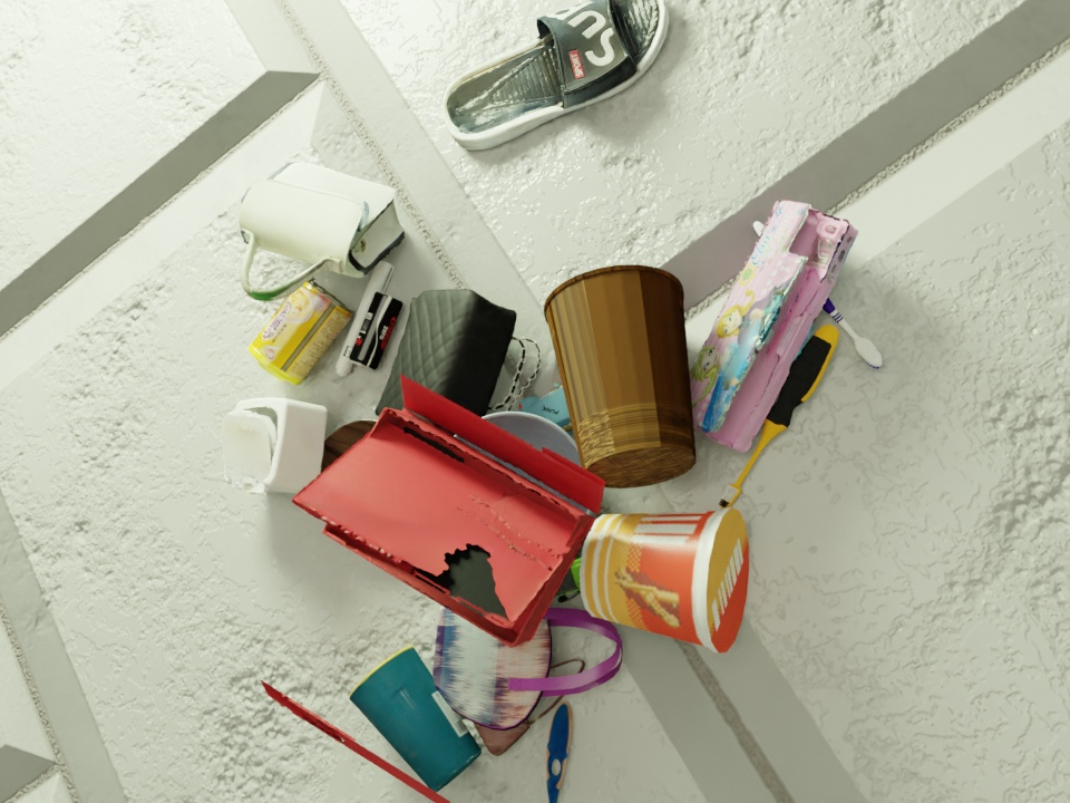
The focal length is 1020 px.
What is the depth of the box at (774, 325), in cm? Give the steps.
Edge pixels: (822, 212), (707, 437)
Actual size: about 23.0 cm
Size in the image = sqrt((822 - 707)^2 + (437 - 212)^2) = 253 px
Distance = focal length * actual size / size in the image = 1020 * 23.0 / 253 = 92.7 cm
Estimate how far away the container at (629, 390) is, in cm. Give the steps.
Edge pixels: (611, 266), (628, 488)
Actual size: about 20.1 cm
Size in the image = sqrt((628 - 611)^2 + (488 - 266)^2) = 223 px
Distance = focal length * actual size / size in the image = 1020 * 20.1 / 223 = 91.9 cm
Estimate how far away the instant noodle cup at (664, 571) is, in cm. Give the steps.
Edge pixels: (579, 580), (748, 580)
Actual size: about 15.1 cm
Size in the image = 748 - 579 = 169 px
Distance = focal length * actual size / size in the image = 1020 * 15.1 / 169 = 91.1 cm
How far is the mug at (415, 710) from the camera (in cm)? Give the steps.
Edge pixels: (377, 667), (462, 771)
Actual size: about 12.8 cm
Size in the image = sqrt((462 - 377)^2 + (771 - 667)^2) = 134 px
Distance = focal length * actual size / size in the image = 1020 * 12.8 / 134 = 97.4 cm
